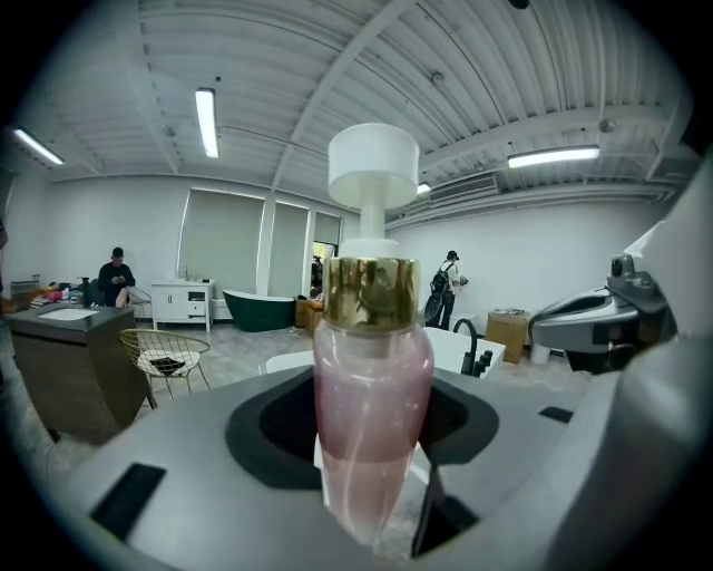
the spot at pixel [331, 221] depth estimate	13 feet
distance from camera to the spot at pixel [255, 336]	8 feet
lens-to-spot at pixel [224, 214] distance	8 feet
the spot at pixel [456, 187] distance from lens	8 feet
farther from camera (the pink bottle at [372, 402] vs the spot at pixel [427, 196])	The spot at pixel [427, 196]
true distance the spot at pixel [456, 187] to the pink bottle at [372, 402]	11 feet
